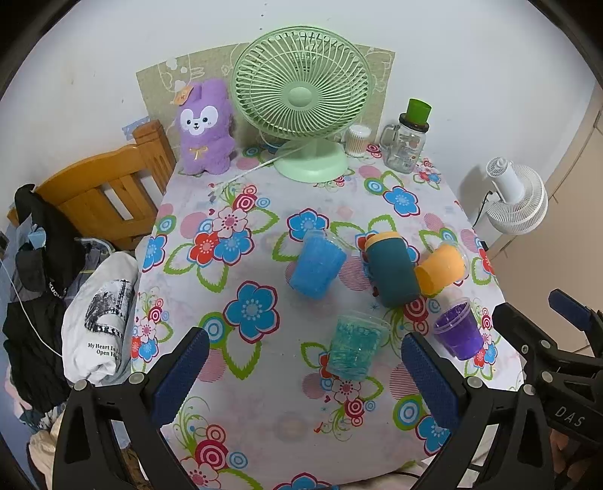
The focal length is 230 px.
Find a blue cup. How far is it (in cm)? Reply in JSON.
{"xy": [323, 256], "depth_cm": 31.6}
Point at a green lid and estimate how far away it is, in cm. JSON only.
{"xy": [417, 113], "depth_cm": 37.5}
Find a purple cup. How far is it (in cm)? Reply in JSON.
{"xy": [455, 329], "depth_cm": 26.5}
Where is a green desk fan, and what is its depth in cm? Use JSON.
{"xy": [300, 84], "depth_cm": 25.4}
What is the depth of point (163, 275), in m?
0.359
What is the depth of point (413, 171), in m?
0.522
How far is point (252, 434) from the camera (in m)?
0.245
